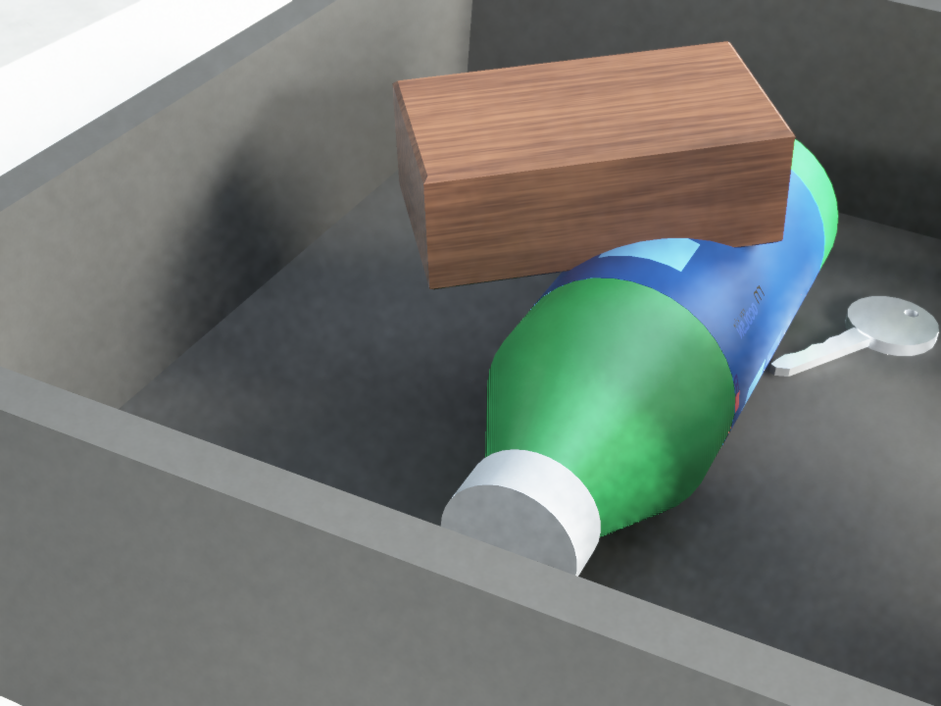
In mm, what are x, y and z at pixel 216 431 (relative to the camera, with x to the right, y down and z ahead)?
(-63, 19, 375)

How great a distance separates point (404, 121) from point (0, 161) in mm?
190

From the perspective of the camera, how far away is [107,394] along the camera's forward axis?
0.373 metres

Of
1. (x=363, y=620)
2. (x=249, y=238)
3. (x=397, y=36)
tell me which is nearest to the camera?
(x=363, y=620)

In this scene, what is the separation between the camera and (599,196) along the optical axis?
34.8cm

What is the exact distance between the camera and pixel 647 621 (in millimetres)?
227

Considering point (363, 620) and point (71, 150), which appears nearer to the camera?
point (363, 620)

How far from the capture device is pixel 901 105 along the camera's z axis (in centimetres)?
46.6

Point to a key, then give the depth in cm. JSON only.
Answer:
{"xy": [870, 330], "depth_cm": 42.7}

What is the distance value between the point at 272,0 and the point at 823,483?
34.5 cm

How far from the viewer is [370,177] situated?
47.8cm

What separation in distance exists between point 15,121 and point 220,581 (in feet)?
0.999

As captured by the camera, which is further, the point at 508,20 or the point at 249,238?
the point at 508,20

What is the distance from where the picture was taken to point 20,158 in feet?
1.616

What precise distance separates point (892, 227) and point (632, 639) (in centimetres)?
29.7

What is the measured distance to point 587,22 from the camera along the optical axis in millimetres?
497

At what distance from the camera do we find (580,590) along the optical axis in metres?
0.232

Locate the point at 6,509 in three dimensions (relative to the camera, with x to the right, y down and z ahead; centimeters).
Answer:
(-8.3, 2.8, 27.2)
